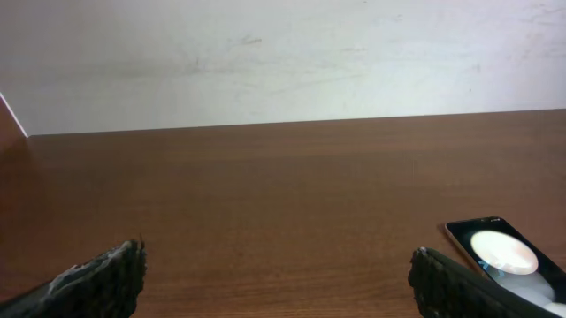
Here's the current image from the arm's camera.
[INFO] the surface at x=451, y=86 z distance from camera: 592 millimeters
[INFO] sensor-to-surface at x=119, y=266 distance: 82 millimeters
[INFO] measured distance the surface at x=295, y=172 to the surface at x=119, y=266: 376 millimeters
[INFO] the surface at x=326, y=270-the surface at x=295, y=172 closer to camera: The surface at x=326, y=270
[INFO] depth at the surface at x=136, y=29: 515 millimeters
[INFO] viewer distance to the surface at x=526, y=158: 456 millimeters
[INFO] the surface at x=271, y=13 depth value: 512 millimeters
